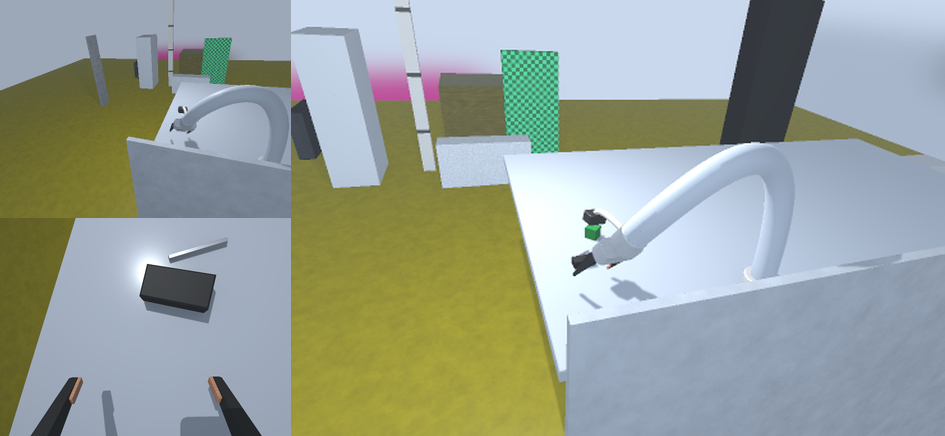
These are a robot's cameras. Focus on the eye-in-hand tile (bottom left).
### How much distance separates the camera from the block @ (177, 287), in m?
0.120

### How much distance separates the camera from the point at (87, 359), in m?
0.152

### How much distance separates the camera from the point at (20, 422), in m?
0.161

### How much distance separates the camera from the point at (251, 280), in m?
0.130

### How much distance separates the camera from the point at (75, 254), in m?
0.160

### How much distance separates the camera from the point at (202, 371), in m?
0.133

